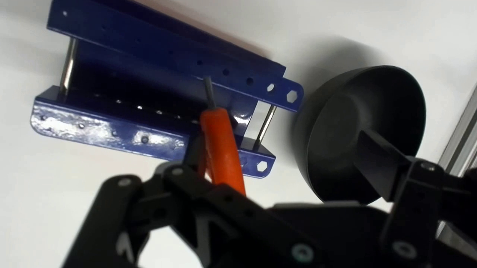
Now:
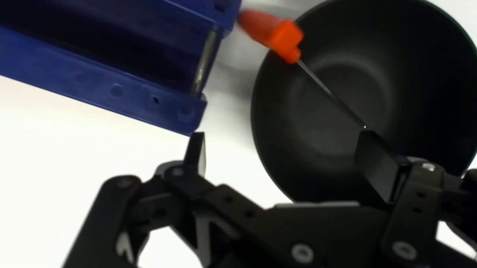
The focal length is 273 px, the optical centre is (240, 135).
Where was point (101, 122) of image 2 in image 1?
[149, 158]
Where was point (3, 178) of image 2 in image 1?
[57, 214]
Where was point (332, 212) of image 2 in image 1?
on the gripper
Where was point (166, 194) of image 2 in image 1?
on the gripper
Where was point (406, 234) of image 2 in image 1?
on the gripper
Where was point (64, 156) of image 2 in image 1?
hidden
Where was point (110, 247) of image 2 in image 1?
on the gripper
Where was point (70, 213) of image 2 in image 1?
hidden
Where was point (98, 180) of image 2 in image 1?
hidden
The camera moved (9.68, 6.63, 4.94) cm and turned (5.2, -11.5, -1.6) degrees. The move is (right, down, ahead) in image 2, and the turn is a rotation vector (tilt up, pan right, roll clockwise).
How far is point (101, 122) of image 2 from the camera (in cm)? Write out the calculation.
Match in image 1: (149, 158)
Lens distortion: small
Corrected for the turn = (149, 158) rotated by (-5.2, 11.5, 1.6) degrees = (205, 180)
Disparity in x = 205 - 101 = 104 px
Pixels from centre = 205 - 240 = -35 px
Depth = (focal length · move right - pixels from centre · move ahead) / disparity = (273 · 9.68 - (-35) · 4.94) / 104 = (2642.64 - (-172.9)) / 104 = 2815.54 / 104 = 27.1 cm
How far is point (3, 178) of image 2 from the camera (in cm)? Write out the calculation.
Match in image 1: (57, 214)
Lens distortion: small
Corrected for the turn = (57, 214) rotated by (-5.2, 11.5, 1.6) degrees = (122, 228)
Disparity in x = 122 - 3 = 119 px
Pixels from centre = 122 - 240 = -118 px
Depth = (focal length · move right - pixels from centre · move ahead) / disparity = (273 · 9.68 - (-118) · 4.94) / 119 = (2642.64 - (-582.92)) / 119 = 3225.56 / 119 = 27.1 cm
